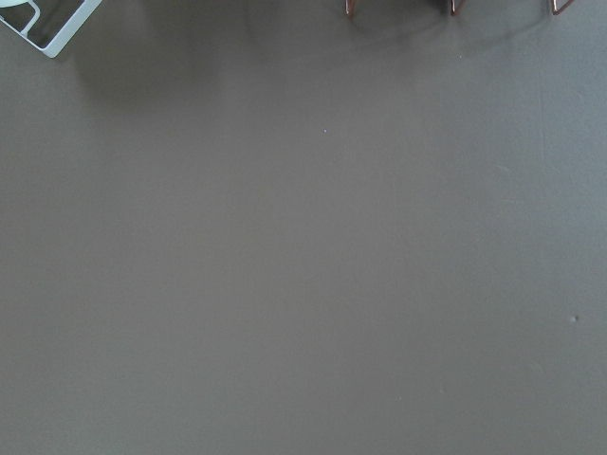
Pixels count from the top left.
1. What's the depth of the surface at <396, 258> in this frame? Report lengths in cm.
36.2 centimeters.
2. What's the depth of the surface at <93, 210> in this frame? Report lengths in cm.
36.2 centimeters.
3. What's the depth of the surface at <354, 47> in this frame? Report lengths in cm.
37.2 centimeters.
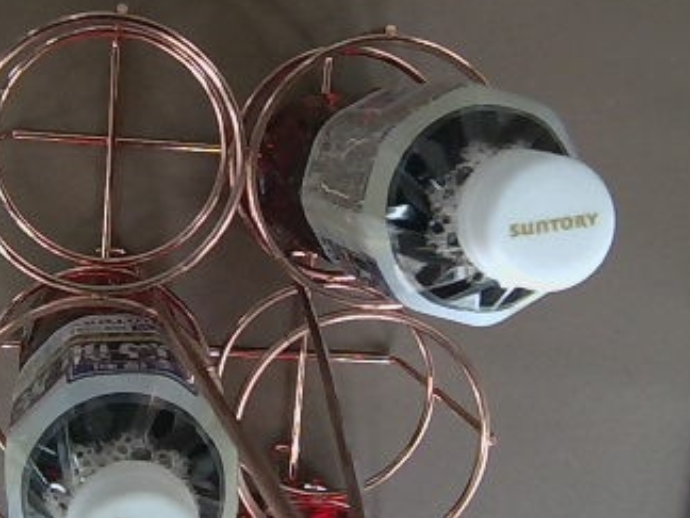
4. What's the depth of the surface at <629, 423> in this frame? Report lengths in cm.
47.7 centimeters.
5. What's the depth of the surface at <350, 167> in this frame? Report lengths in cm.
31.7 centimeters.
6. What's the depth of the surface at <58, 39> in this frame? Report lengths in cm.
39.3 centimeters.
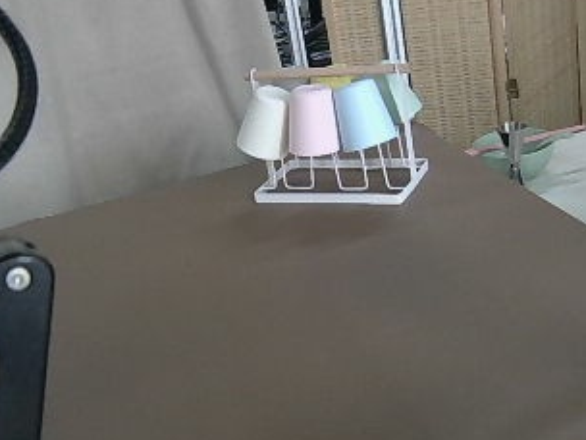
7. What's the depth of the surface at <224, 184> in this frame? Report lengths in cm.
138.8 centimeters.
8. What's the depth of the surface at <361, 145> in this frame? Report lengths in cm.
117.0 centimeters.
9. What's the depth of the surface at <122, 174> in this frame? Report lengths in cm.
201.0 centimeters.
